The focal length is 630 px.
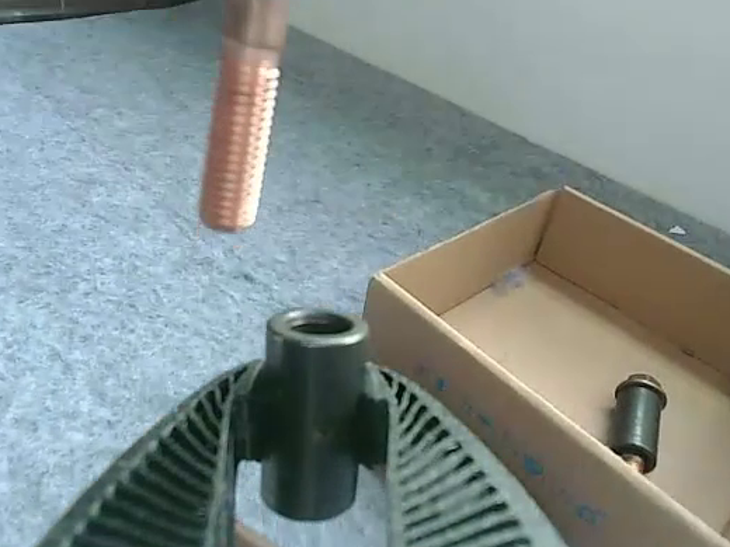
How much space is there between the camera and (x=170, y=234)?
357mm

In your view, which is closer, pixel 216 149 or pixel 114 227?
pixel 216 149

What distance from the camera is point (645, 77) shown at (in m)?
0.443

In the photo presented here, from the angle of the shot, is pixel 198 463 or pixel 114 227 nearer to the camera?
pixel 198 463

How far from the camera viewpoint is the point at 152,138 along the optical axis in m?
0.445

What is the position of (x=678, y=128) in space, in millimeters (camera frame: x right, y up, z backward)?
(216, 100, -440)

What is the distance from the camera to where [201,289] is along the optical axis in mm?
323

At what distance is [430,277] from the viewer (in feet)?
0.978

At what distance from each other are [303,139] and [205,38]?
0.750 feet

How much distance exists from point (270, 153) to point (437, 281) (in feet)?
0.656

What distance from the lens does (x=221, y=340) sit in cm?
29.6

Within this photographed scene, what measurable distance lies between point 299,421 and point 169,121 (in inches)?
16.06

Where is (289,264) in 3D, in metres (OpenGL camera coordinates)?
(-0.042, 0.005, -0.350)

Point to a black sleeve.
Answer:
(313, 411)

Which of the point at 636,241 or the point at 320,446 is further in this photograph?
the point at 636,241

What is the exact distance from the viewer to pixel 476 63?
1.763 feet

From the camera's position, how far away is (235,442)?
10.6 cm

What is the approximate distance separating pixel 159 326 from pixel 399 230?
159 mm
